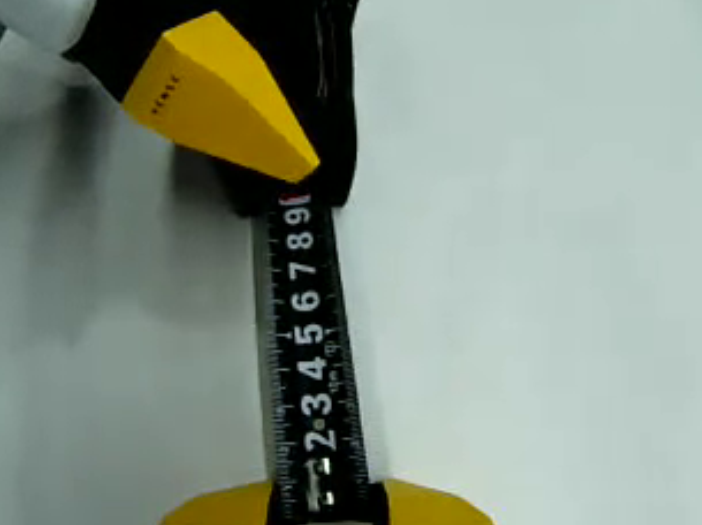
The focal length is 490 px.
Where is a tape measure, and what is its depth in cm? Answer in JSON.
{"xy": [318, 461], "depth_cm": 10.7}
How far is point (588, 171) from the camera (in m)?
0.176
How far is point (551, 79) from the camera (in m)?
0.200
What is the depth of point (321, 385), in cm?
11.5
